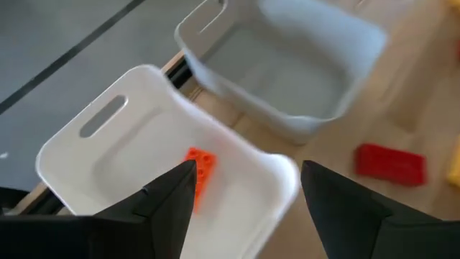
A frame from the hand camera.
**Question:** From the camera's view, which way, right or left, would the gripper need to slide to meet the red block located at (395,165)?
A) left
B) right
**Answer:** B

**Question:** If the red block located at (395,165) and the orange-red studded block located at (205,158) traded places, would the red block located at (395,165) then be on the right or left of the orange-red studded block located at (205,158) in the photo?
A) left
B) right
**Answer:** A

